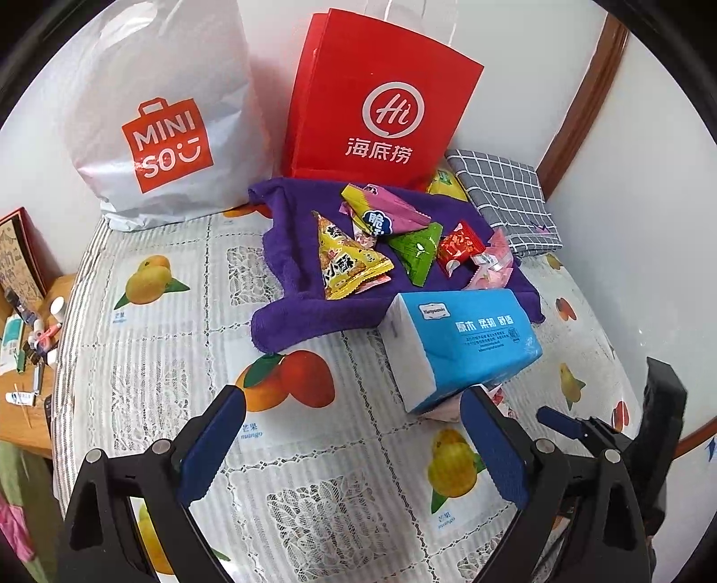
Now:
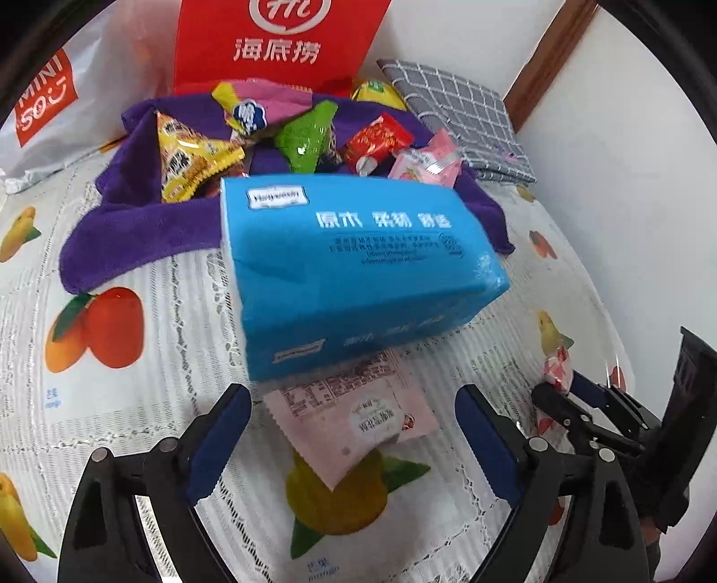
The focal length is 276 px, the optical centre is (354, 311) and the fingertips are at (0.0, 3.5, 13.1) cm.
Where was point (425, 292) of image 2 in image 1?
[503, 363]
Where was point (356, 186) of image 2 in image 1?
[466, 300]
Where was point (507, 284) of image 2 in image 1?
[541, 353]
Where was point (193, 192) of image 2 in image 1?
[355, 287]
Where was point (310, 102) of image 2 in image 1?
[426, 224]
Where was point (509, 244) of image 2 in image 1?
[541, 316]
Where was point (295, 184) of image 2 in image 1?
[440, 302]
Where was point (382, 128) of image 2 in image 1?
[464, 237]
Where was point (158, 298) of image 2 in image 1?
[339, 360]
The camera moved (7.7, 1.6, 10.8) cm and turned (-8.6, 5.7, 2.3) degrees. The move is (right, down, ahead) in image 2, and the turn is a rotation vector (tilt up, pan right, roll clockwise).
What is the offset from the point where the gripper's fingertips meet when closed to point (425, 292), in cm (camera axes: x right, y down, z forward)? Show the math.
In image 1: (503, 363)
Lens distortion: too large to triangulate
Estimated depth ≈ 11.6 cm
Right of the camera = (x − centre x) × depth ÷ focal length = (425 − 354) × 11.6 ÷ 276 = 3.0 cm
Down from the camera = (y − centre y) × depth ÷ focal length = (292 − 311) × 11.6 ÷ 276 = -0.8 cm
Offset = (right, down, depth) − fingertips = (3.0, -0.8, 11.6) − (0.0, 3.5, 13.1) = (3.0, -4.3, -1.5) cm
Would the fingertips close on that exact spot? no
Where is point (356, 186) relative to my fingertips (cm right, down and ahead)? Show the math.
In image 1: (466, 300)
Lens distortion: too large to triangulate
Estimated depth ≈ 13.3 cm
Right of the camera ≈ 0.1 cm
Down from the camera ≈ -6.5 cm
Offset = (right, down, depth) − fingertips = (0.1, -6.5, 13.3) − (0.0, 3.5, 13.1) = (0.1, -10.0, 0.2) cm
Would the fingertips close on that exact spot? no
